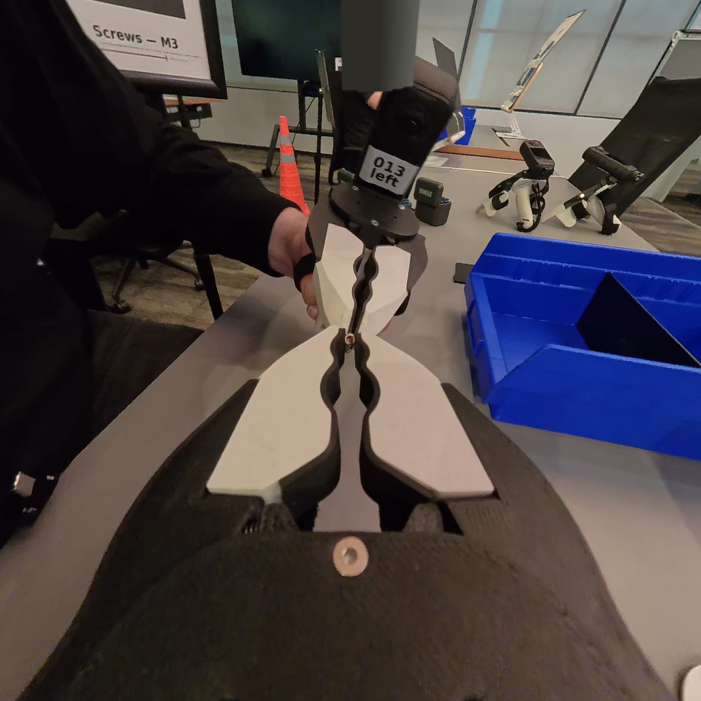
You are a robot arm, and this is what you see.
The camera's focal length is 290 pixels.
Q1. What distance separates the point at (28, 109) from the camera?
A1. Maybe 22.7 cm.

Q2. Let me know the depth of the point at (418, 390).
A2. 9.3 cm from the camera.

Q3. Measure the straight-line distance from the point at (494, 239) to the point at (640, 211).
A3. approx 458.7 cm

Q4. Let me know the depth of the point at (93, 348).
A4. Its depth is about 30.6 cm.

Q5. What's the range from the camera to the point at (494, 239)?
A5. It's roughly 35.2 cm from the lens.

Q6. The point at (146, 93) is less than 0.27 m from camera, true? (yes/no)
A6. No

